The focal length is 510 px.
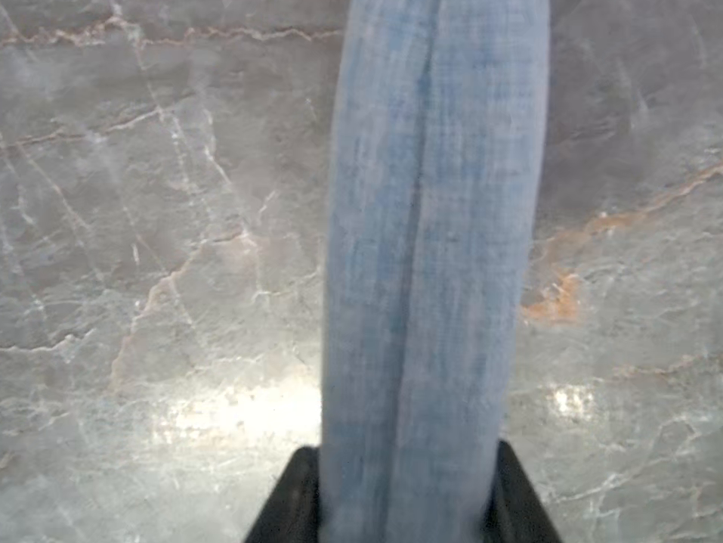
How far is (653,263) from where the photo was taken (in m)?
0.126

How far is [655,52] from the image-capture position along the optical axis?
0.356 ft

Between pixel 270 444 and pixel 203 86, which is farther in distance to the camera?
pixel 270 444

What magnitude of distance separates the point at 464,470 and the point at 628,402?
8.8 centimetres

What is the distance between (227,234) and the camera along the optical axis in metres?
0.138

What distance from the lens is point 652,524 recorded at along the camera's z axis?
0.155 m

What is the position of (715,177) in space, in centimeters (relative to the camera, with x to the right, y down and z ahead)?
(8.6, -2.1, 11.6)

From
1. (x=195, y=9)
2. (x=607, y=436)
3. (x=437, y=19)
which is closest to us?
(x=437, y=19)

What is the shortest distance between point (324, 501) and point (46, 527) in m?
0.145

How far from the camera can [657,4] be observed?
0.344 ft

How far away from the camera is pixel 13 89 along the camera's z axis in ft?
0.431

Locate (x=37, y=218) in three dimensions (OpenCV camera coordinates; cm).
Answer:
(-8.8, -1.4, 14.4)

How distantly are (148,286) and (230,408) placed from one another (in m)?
0.041

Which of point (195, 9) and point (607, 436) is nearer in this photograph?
point (195, 9)

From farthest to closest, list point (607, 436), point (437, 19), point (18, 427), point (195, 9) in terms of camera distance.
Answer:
point (18, 427) > point (607, 436) > point (195, 9) > point (437, 19)

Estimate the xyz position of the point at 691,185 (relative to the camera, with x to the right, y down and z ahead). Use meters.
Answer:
(0.081, -0.020, 0.118)

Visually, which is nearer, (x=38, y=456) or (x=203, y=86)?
(x=203, y=86)

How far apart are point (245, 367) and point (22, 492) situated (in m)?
0.088

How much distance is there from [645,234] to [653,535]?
0.286 feet

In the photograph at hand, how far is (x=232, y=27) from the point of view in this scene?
4.68 inches

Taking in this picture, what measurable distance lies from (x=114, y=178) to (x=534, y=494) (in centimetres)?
12.1

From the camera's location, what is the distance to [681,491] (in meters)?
0.150

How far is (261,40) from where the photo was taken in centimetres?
11.9
